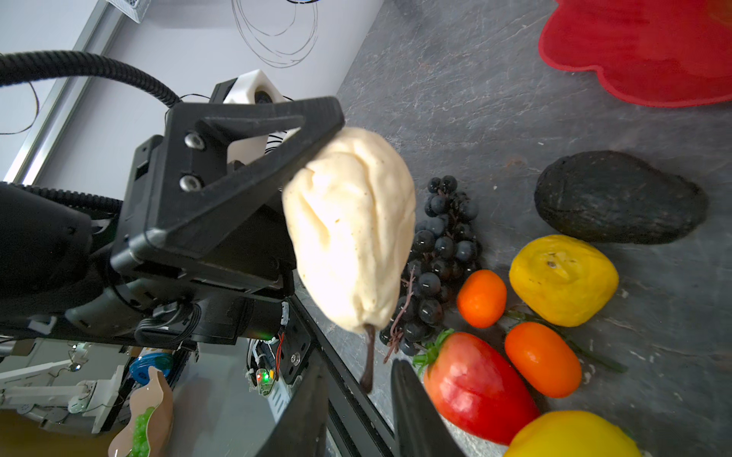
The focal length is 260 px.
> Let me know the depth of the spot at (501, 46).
~0.319m
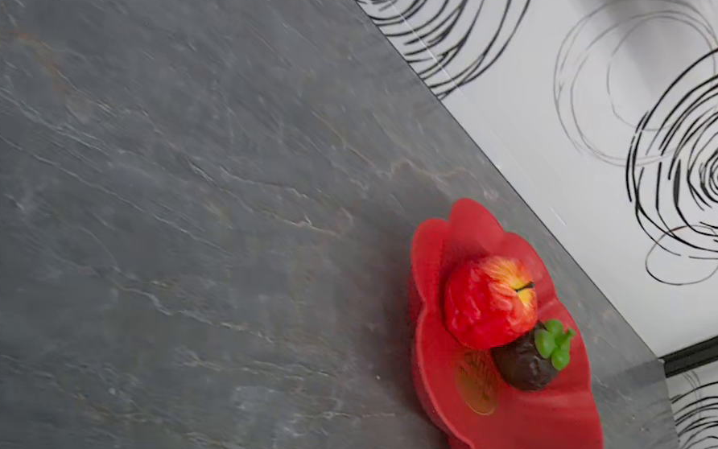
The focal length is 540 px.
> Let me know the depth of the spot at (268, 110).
~0.407m
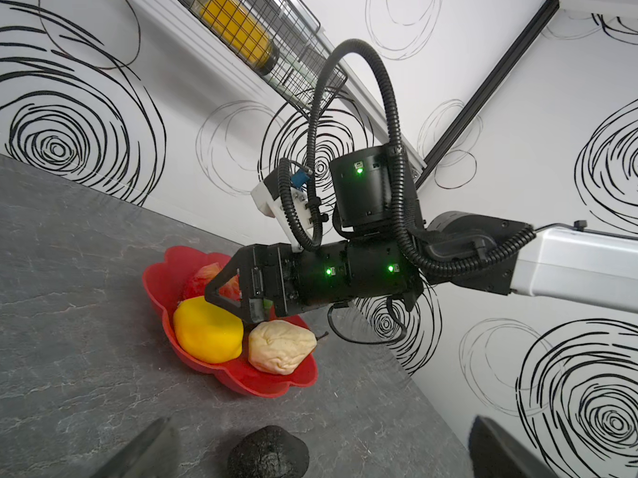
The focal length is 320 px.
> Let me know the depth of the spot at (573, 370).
~0.622m
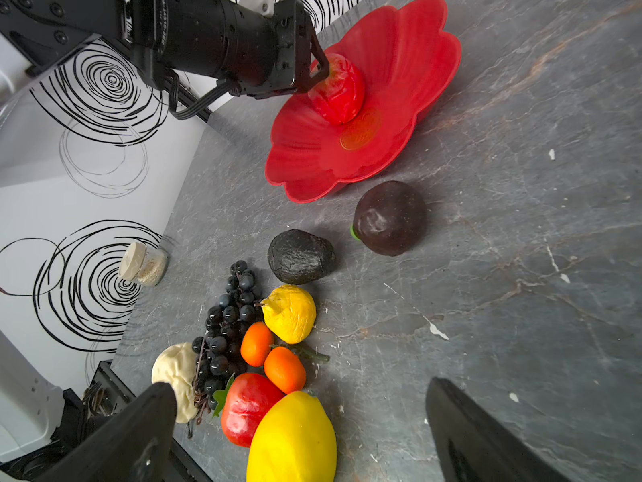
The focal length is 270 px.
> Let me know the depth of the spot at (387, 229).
~0.218m
